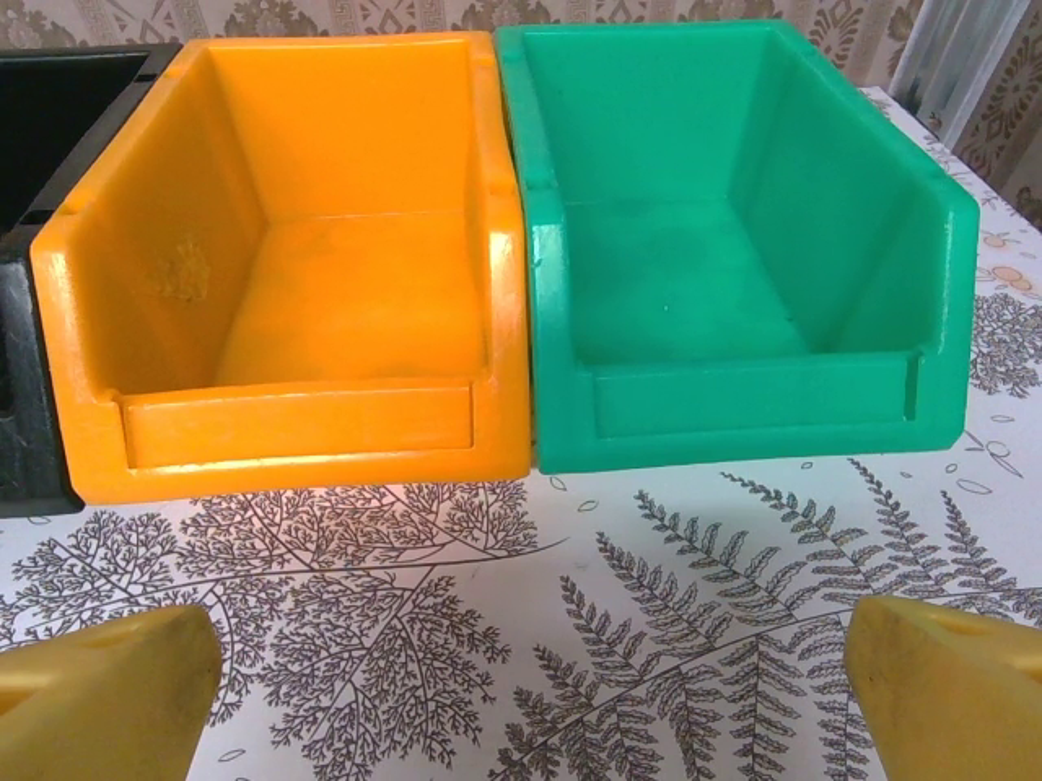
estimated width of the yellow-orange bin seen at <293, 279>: 12.2 centimetres
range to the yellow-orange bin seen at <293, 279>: 26.8 centimetres
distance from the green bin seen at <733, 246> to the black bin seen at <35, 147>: 30.3 centimetres
